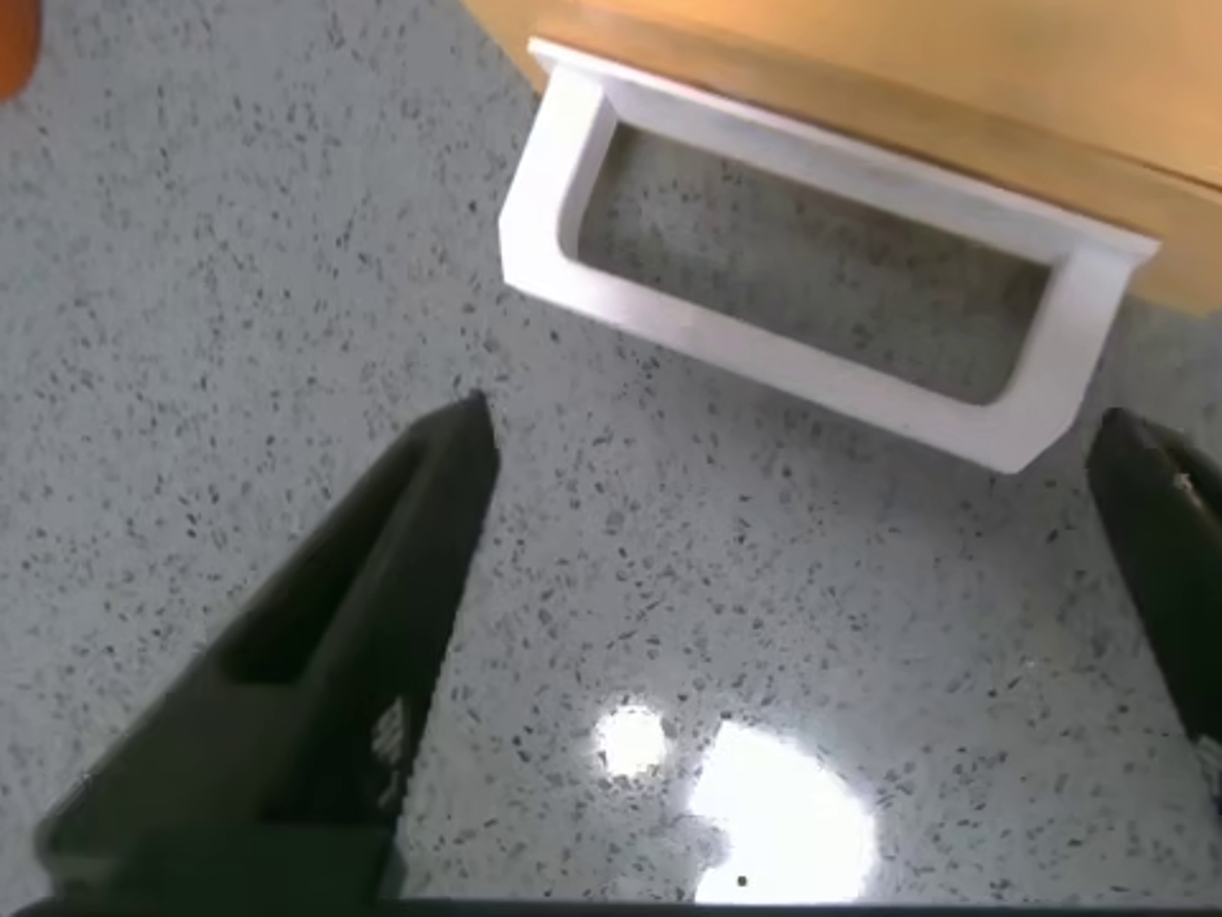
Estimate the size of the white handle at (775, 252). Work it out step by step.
Physical size ≈ 14.5 cm
Edge pixels: (520, 165), (1096, 362)
Apparent size = √((1096 − 520)² + (362 − 165)²) = 609 px
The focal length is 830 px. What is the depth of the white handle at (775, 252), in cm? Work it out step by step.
Distance = focal length × physical size / apparent size = 830 × 14.5 / 609 = 19.8 cm
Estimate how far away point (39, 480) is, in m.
0.269
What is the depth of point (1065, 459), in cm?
22.8
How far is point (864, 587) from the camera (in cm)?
23.4
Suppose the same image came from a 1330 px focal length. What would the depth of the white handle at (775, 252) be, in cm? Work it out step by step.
Distance = focal length × physical size / apparent size = 1330 × 14.5 / 609 = 31.7 cm
